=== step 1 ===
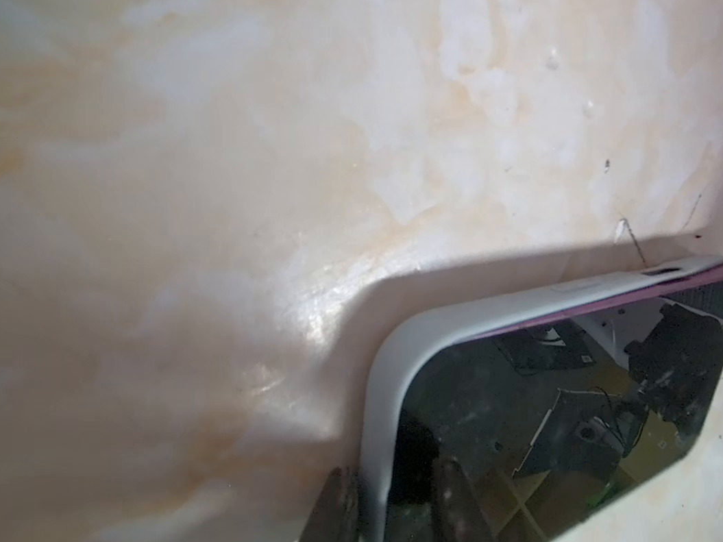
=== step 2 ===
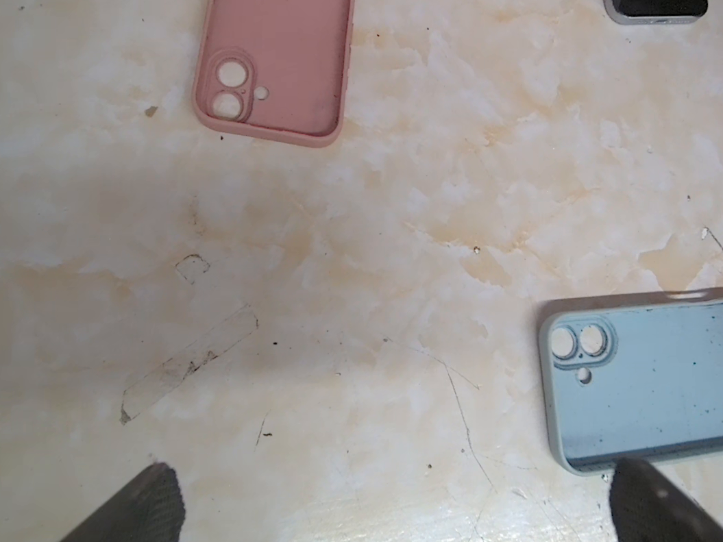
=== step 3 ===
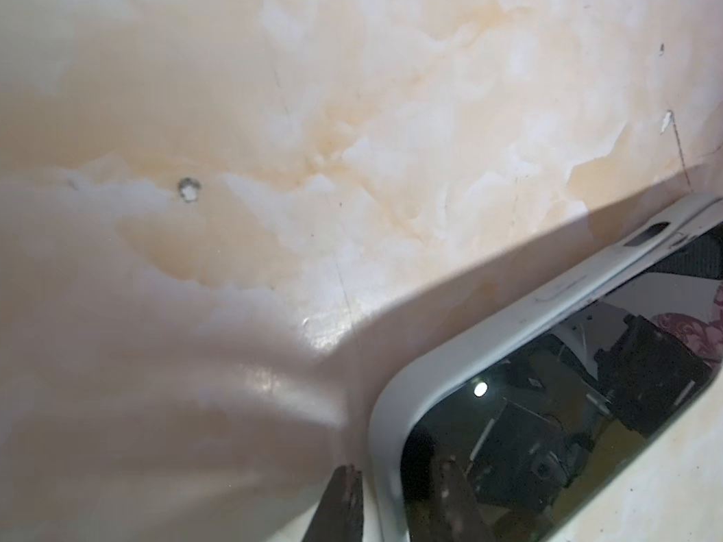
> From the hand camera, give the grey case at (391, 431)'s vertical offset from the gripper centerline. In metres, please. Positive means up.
0.011
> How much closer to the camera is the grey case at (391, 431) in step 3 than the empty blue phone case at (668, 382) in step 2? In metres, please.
0.154
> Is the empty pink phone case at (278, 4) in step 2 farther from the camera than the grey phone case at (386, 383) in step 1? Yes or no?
yes
